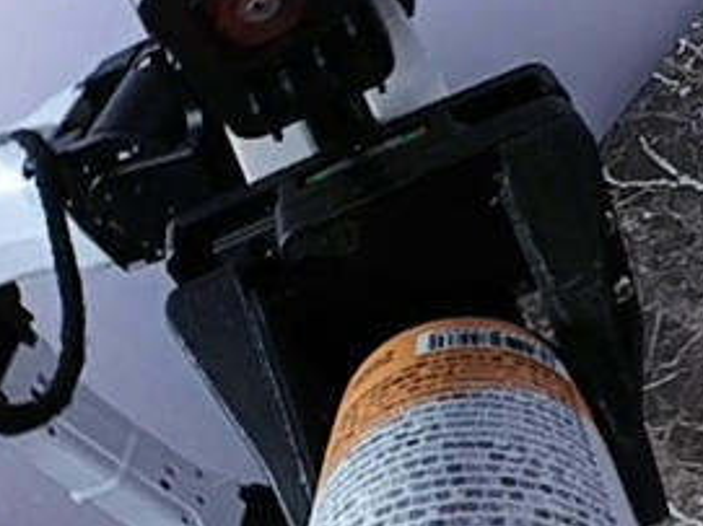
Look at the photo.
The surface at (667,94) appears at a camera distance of 737 millimetres.
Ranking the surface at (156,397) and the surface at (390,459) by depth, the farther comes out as the surface at (156,397).
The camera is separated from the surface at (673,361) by 561 millimetres.
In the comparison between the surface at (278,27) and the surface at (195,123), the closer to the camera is the surface at (278,27).
